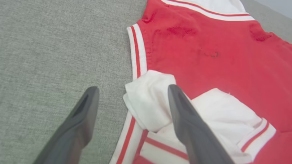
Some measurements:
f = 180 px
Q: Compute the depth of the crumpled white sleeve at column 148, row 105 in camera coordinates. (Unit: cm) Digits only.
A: 14.6
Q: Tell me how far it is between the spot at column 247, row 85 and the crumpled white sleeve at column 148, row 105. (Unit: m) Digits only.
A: 0.138
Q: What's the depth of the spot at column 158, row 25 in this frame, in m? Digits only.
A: 0.194
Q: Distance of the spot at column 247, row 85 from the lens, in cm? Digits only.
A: 21.3
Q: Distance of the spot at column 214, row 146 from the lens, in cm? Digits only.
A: 6.9
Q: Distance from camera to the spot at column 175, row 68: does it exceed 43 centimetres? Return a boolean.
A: false
